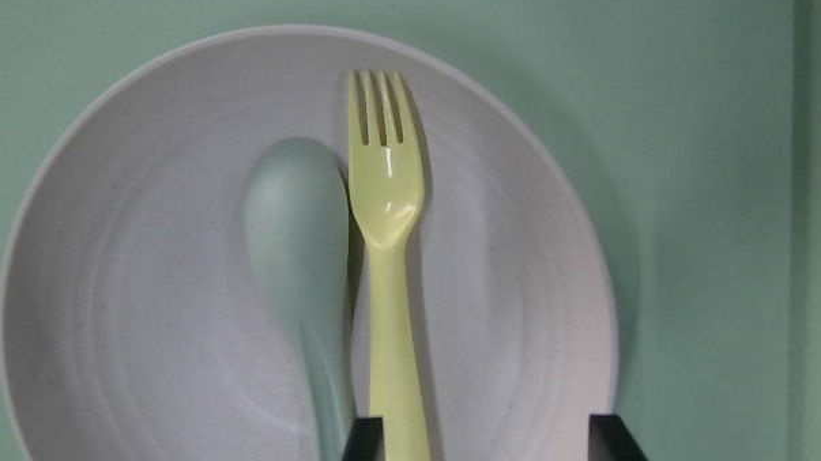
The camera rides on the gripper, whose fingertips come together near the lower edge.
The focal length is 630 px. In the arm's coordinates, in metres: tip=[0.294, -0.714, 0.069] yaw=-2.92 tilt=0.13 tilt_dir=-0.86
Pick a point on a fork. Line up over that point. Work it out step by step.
Fork: at (391, 302)
Where the gripper would land: (485, 393)
Gap right in the picture ≈ -0.032 m
Gap up in the picture ≈ 0.033 m
Picture right, in the arm's axes = (cos(yaw), sin(yaw)) = (cos(-2.92), sin(-2.92)) = (-0.976, -0.220)
Picture up, in the arm's axes = (-sin(yaw), cos(yaw)) = (0.220, -0.976)
Move = gap right × picture right + gap up × picture up = -0.032 × (-0.976, -0.220) + 0.033 × (0.220, -0.976) = (0.038, -0.025) m
New position = tip + move = (0.294, -0.714) + (0.038, -0.025) = (0.332, -0.739) m
Length of the move = √(0.038² + (-0.025)²) = 0.045 m
Lined up before the move (within 0.02 m)? 0.045 ≥ 0.02, so no
